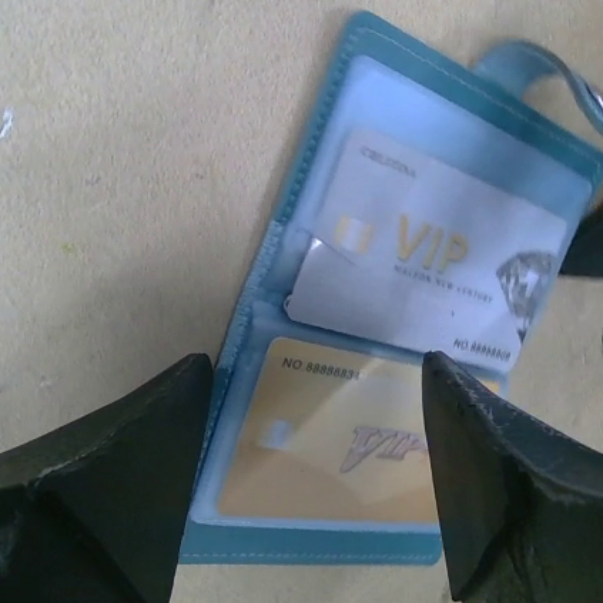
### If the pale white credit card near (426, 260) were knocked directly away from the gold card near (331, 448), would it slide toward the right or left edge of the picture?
right

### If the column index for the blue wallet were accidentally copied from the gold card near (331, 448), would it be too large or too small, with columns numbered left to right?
too small

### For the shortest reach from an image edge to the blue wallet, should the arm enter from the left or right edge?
right

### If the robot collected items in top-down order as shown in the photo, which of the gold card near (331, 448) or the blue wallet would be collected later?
the gold card

